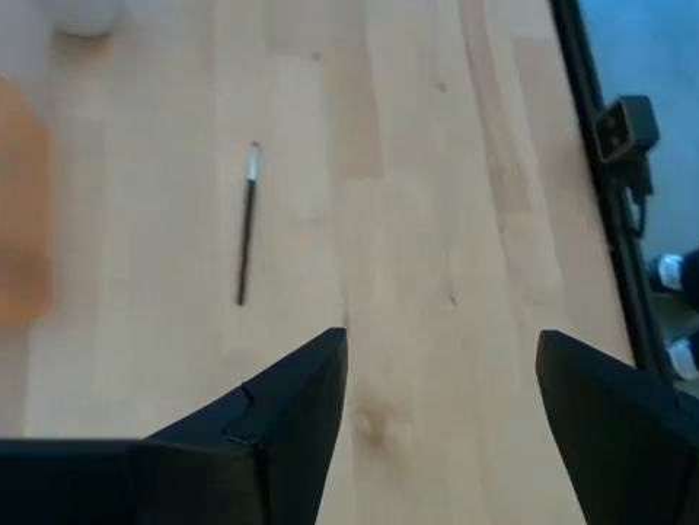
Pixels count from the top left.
> How far must the jaws travel forward to reach the level of the orange tray located at (x=19, y=203)?
235 mm
> Is the orange tray located at (x=19, y=203) right of the gripper or left of it?
Left
